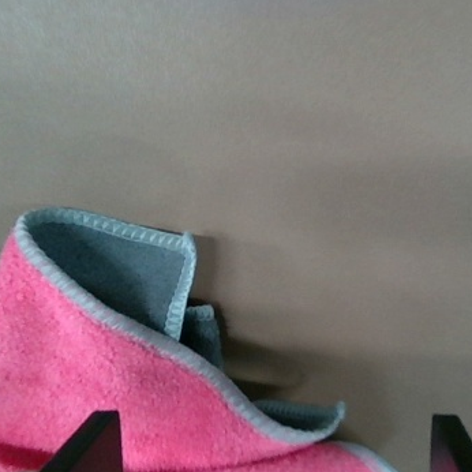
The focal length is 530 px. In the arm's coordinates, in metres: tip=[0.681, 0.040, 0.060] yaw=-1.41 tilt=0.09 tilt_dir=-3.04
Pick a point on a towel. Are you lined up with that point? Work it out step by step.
Towel: pixel (86, 326)
Where the gripper would land: (289, 346)
Error right in the picture ~ -0.070 m
Error up in the picture ~ 0.024 m
Picture right, in the arm's axes = (cos(yaw), sin(yaw)) = (cos(-1.41), sin(-1.41)) = (0.160, -0.987)
Picture up, in the arm's axes = (-sin(yaw), cos(yaw)) = (0.987, 0.160)
Move = error right * picture right + error up * picture up = -0.070 * (0.160, -0.987) + 0.024 * (0.987, 0.160) = (0.012, 0.073) m
Goal = tip + move = (0.681, 0.040) + (0.012, 0.073) = (0.693, 0.113) m
Length of the move = sqrt(0.012**2 + 0.073**2) = 0.074 m
Lined up (within 0.02 m)? 0.074 >= 0.02, so no
